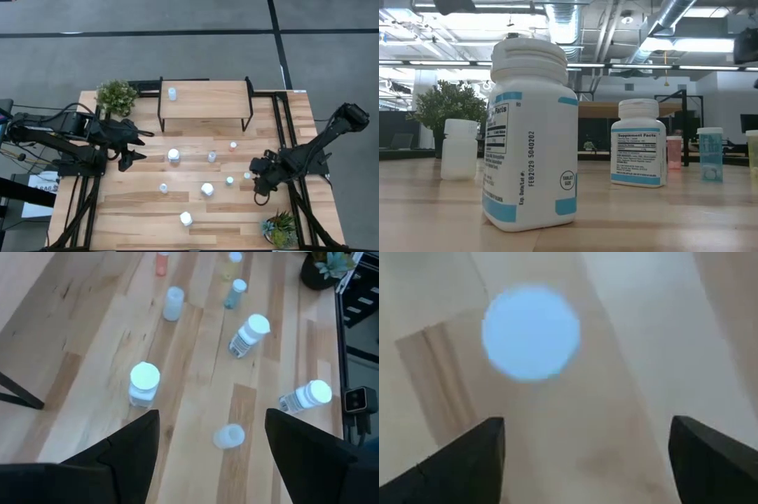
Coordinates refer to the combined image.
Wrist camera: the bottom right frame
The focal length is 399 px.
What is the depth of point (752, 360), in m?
0.171
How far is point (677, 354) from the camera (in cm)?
17.1
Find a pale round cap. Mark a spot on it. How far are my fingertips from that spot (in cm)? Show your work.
Where the fingertips would meet: at (593, 436), depth ~ 10.9 cm
Pale round cap: at (532, 331), depth ~ 10.9 cm
Ahead = object depth - fingertip depth = 10.9 - 10.9 = 0.0 cm
Right of the fingertips ~ -1.7 cm
Down from the fingertips ~ -2.9 cm
Straight-line distance = sqrt(ahead**2 + right**2 + down**2) = sqrt(0.0**2 + (-1.7)**2 + (-2.9)**2) = 3.4 cm
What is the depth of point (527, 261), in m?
0.170
